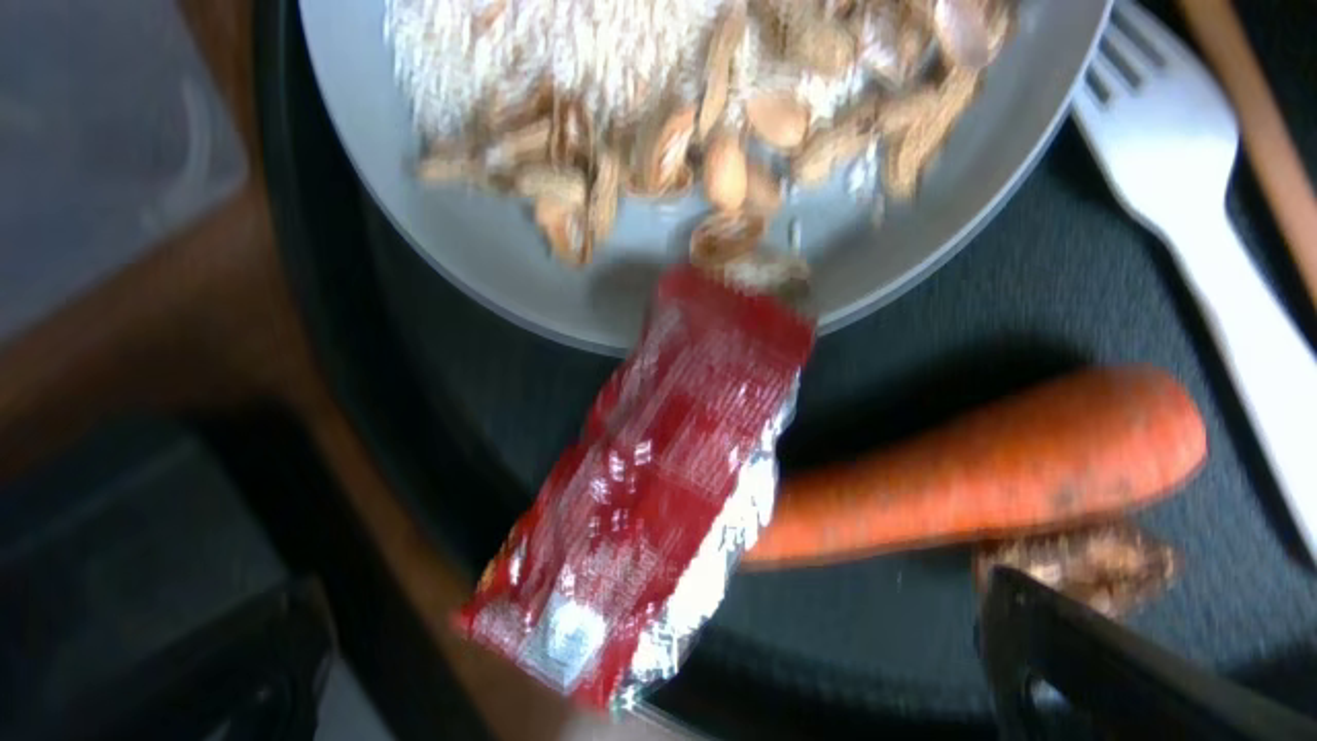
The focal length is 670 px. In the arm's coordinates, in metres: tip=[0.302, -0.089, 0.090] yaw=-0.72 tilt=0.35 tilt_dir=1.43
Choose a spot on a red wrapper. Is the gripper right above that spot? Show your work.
Red wrapper: at (684, 466)
Going straight down, the gripper lands at: (703, 491)
Gap right in the picture ~ -0.004 m
Gap up in the picture ~ 0.006 m
Picture right, in the arm's axes = (cos(yaw), sin(yaw)) = (cos(-0.72), sin(-0.72)) = (0.752, -0.659)
Picture up, in the arm's axes = (-sin(yaw), cos(yaw)) = (0.659, 0.752)
Move = gap right * picture right + gap up * picture up = -0.004 * (0.752, -0.659) + 0.006 * (0.659, 0.752) = (0.001, 0.007) m
Goal = tip + move = (0.302, -0.089) + (0.001, 0.007) = (0.303, -0.082) m
Length of the move = sqrt(0.001**2 + 0.007**2) = 0.007 m
Lined up (within 0.02 m)? 0.007 < 0.02, so yes
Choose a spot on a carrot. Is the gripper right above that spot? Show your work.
Carrot: at (1077, 451)
Going straight down, the gripper lands at: (703, 491)
Gap right in the picture ~ 0.081 m
Gap up in the picture ~ 0.008 m
Picture right, in the arm's axes = (cos(yaw), sin(yaw)) = (cos(-0.72), sin(-0.72)) = (0.752, -0.659)
Picture up, in the arm's axes = (-sin(yaw), cos(yaw)) = (0.659, 0.752)
Move = gap right * picture right + gap up * picture up = 0.081 * (0.752, -0.659) + 0.008 * (0.659, 0.752) = (0.066, -0.047) m
Goal = tip + move = (0.302, -0.089) + (0.066, -0.047) = (0.368, -0.136) m
Length of the move = sqrt(0.066**2 + (-0.047)**2) = 0.081 m
Lined up (within 0.02 m)? 0.081 >= 0.02, so no
